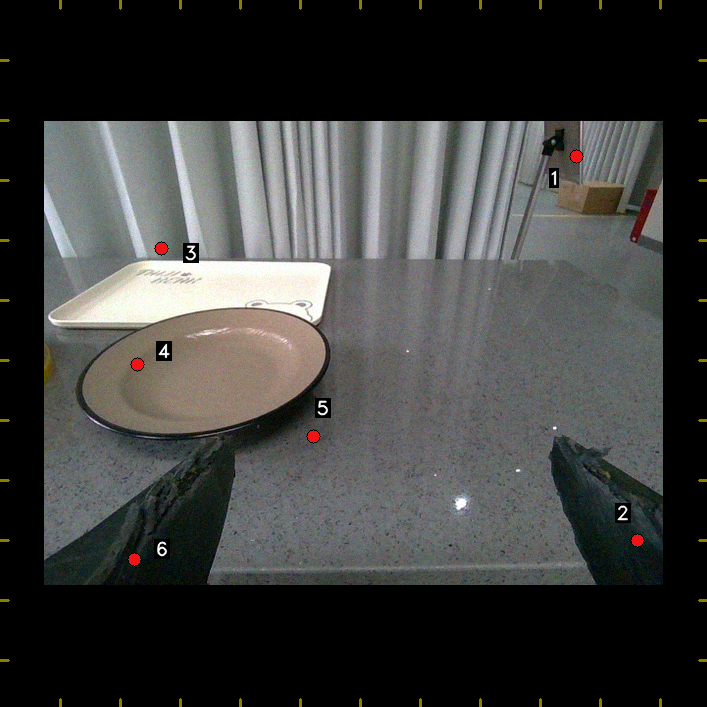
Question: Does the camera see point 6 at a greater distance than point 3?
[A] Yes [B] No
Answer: B

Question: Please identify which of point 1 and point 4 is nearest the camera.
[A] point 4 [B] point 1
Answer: A

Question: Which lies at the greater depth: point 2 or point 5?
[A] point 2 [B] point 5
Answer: B

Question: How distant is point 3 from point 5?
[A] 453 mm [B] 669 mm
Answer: B

